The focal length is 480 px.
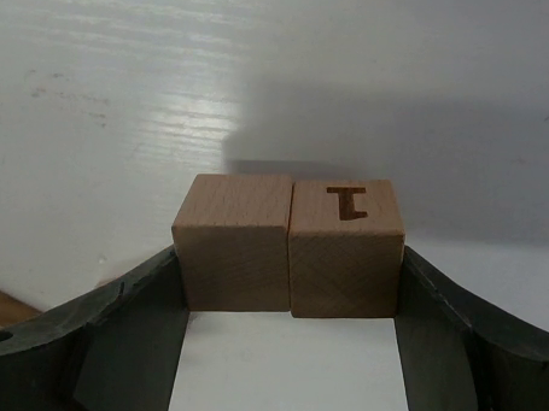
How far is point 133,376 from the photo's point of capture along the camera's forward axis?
0.10 m

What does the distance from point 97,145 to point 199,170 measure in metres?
0.04

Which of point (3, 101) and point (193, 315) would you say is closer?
point (3, 101)

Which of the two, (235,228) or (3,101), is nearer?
(235,228)

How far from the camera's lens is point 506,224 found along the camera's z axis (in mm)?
157

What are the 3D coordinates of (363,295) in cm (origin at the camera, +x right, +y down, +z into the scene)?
(2.5, 2.5, 13.1)

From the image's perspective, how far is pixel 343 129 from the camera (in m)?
0.15

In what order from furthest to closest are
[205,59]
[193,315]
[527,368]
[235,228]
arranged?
1. [193,315]
2. [205,59]
3. [235,228]
4. [527,368]

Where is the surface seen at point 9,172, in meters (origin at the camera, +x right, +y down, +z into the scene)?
(-0.095, -0.012, 0.177)

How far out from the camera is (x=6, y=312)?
0.662ft

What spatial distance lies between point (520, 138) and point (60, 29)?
0.480 ft

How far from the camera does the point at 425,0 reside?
0.421ft

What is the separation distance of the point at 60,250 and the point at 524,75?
0.18 meters

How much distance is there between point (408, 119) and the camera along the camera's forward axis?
0.477 feet

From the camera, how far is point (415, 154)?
150 millimetres

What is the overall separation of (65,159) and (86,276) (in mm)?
51

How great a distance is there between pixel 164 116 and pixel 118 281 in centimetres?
6.4

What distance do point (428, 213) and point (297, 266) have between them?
5.8cm

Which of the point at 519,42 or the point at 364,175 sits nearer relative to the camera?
the point at 519,42

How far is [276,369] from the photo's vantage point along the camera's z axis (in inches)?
8.09

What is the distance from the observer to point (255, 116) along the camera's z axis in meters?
0.15

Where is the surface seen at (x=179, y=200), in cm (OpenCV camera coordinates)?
(-3.4, -0.2, 17.2)

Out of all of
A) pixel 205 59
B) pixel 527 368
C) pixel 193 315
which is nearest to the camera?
pixel 527 368
